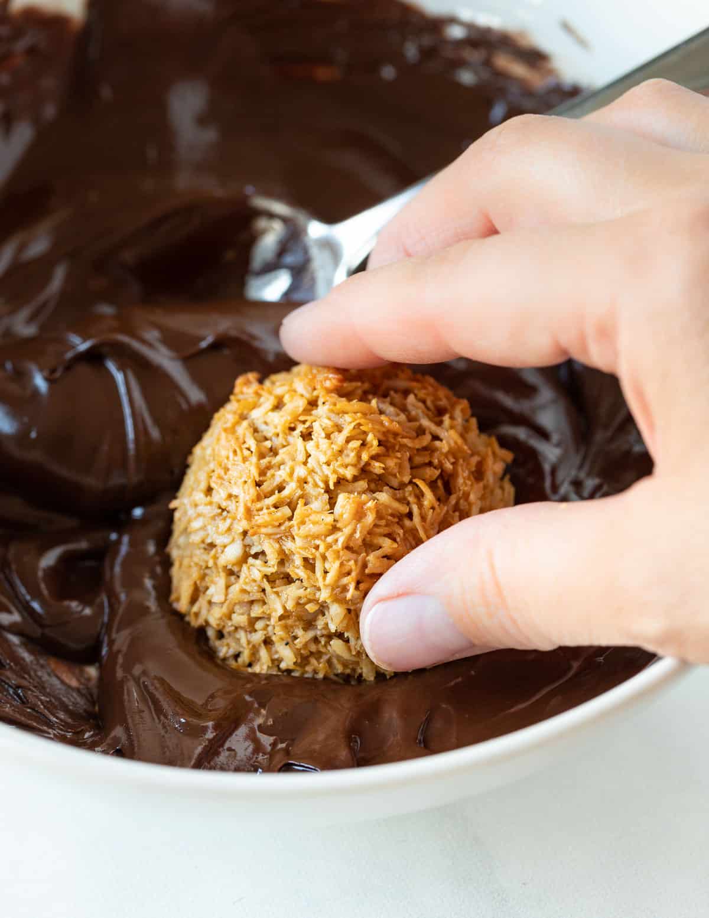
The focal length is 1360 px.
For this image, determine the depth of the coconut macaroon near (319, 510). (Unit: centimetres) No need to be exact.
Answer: About 18 cm.
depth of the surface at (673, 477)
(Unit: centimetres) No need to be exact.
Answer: About 15 cm.
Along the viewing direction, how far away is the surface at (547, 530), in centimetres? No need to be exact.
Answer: About 16 cm.
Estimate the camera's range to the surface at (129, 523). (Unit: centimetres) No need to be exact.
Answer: About 22 cm.
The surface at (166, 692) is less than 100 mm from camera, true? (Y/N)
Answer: N.
